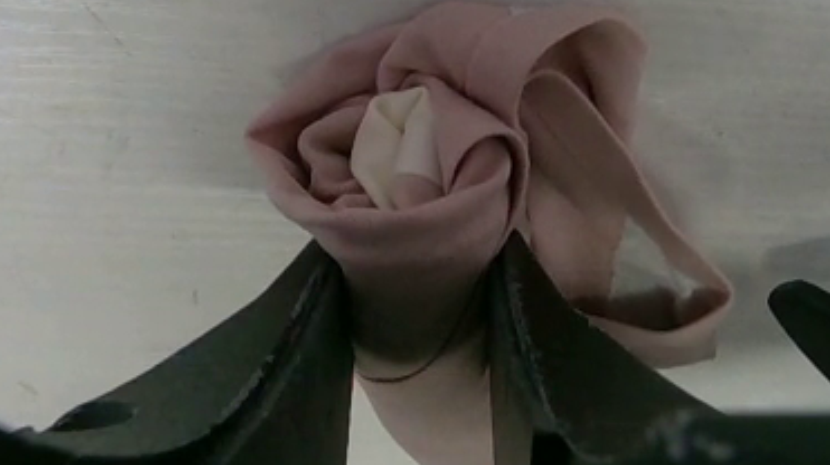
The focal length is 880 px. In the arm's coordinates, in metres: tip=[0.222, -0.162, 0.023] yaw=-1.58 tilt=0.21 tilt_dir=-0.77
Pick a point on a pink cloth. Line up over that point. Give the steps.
Pink cloth: pixel (531, 88)
Spot straight below the gripper: (428, 243)
Gap right in the picture ~ 0.018 m
Gap up in the picture ~ 0.027 m
Picture right, in the arm's axes = (cos(yaw), sin(yaw)) = (cos(-1.58), sin(-1.58)) = (-0.009, -1.000)
Picture up, in the arm's axes = (-sin(yaw), cos(yaw)) = (1.000, -0.009)
Move = gap right * picture right + gap up * picture up = 0.018 * (-0.009, -1.000) + 0.027 * (1.000, -0.009) = (0.027, -0.018) m
New position = tip + move = (0.222, -0.162) + (0.027, -0.018) = (0.249, -0.180) m
Distance to move = sqrt(0.027**2 + (-0.018)**2) = 0.032 m
Already lined up (within 0.02 m)? 0.032 >= 0.02, so no
